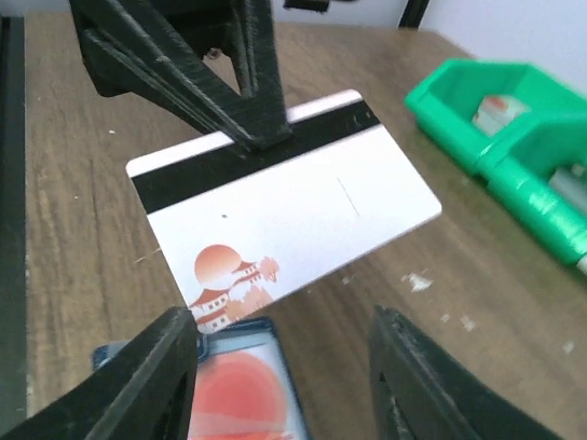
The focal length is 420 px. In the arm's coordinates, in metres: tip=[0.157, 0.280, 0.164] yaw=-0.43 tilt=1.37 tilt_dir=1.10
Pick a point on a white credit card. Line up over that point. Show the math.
White credit card: pixel (250, 227)
Spot straight below the gripper: below the image
Gap right in the image ≈ -0.010 m
Gap up in the image ≈ 0.033 m
Image right, in the arm's axes = (cos(yaw), sin(yaw)) = (cos(-0.43), sin(-0.43)) = (0.909, -0.417)
Image up, in the arm's axes = (-sin(yaw), cos(yaw)) = (0.417, 0.909)
Move = gap right × image right + gap up × image up = -0.010 × (0.909, -0.417) + 0.033 × (0.417, 0.909) = (0.005, 0.034) m
Target = tip + move = (0.157, 0.280) + (0.005, 0.034) = (0.162, 0.314) m
Distance to move = √(0.005² + 0.034²) = 0.034 m
Lined up before moving (within 0.02 m)? 0.034 ≥ 0.02, so no
